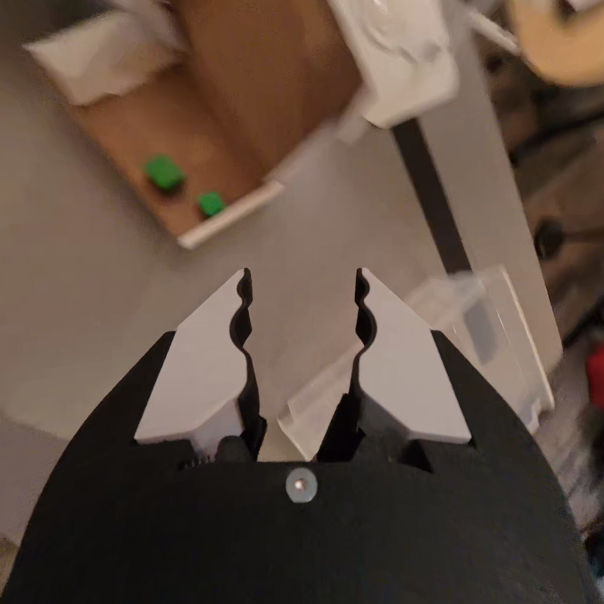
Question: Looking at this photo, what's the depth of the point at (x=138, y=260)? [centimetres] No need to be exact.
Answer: 27 centimetres

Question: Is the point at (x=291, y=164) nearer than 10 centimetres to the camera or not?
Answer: nope

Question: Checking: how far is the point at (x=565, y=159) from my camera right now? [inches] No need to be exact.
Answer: 63 inches

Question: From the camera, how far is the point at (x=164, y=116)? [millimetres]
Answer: 256 millimetres

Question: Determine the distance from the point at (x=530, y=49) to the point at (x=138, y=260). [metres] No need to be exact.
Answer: 0.37 metres

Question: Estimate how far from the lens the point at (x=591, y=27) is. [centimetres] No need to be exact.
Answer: 18 centimetres

